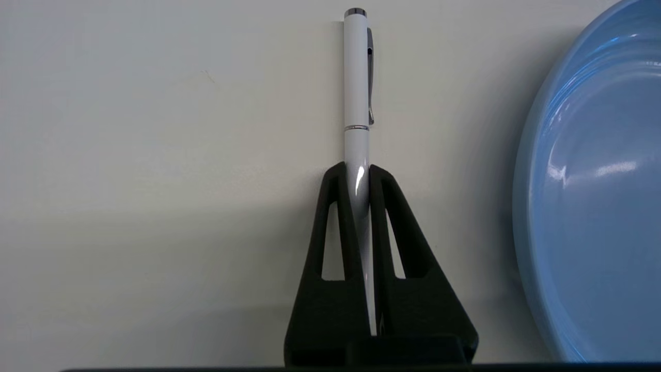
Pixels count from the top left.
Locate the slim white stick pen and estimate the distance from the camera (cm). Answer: (357, 77), 12 centimetres
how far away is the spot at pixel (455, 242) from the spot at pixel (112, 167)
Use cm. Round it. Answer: ~13 centimetres.
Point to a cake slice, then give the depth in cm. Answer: This photo doesn't show any cake slice.
